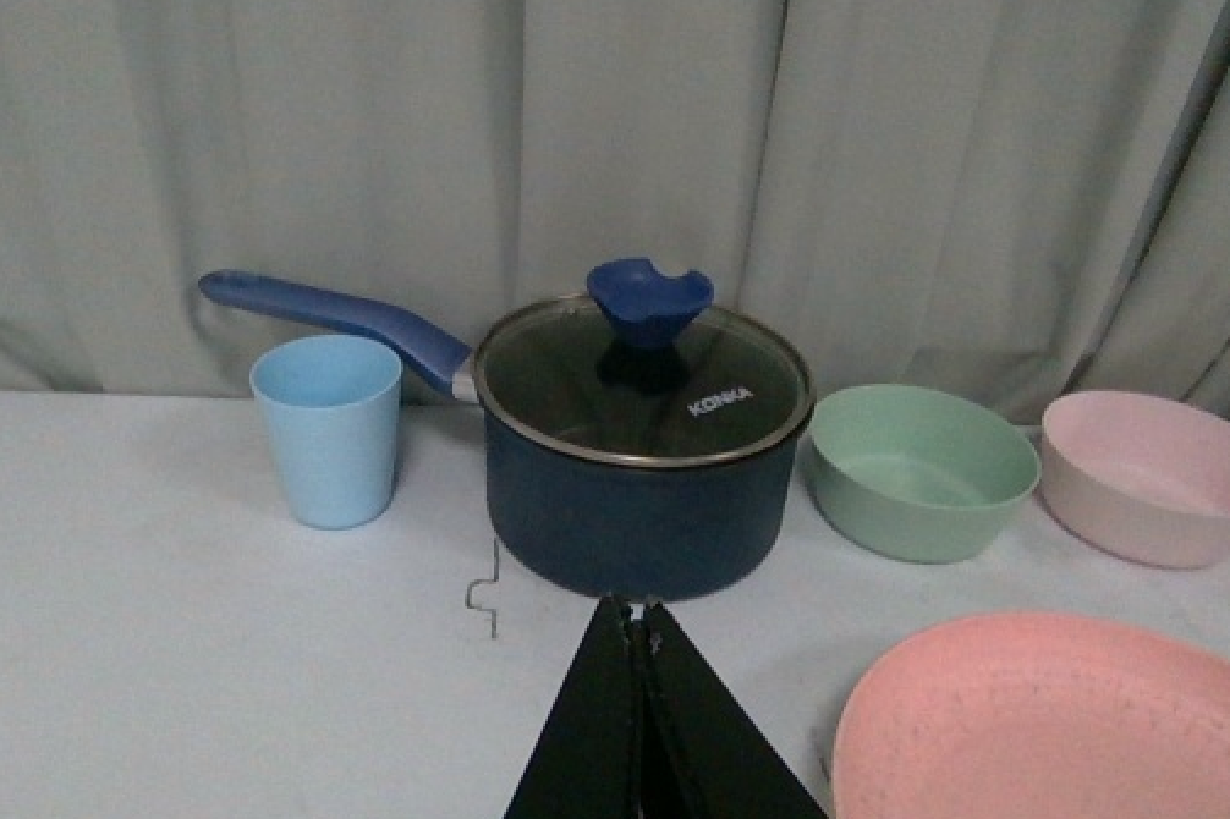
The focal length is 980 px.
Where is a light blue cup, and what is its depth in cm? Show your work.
Location: (319, 446)
Edge pixels: (325, 336), (325, 526)
Size in pixels = 526 - 336 = 190 px
Physical size: about 10.3 cm
Depth = focal length * physical size / size in pixels = 980 * 10.3 / 190 = 53.1 cm
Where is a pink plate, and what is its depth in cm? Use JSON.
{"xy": [1074, 788], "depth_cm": 38.6}
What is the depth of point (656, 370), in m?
0.484
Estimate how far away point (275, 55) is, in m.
0.481
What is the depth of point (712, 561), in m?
0.472
